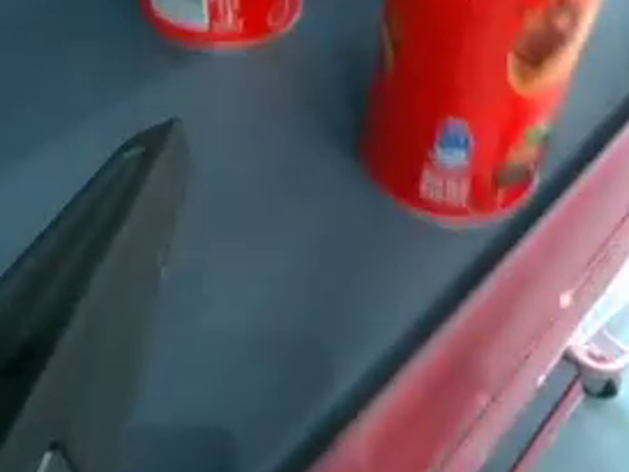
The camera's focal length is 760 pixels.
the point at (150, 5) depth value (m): 0.309
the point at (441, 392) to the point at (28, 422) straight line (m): 0.180
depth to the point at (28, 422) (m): 0.081
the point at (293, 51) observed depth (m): 0.314
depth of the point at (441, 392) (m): 0.243
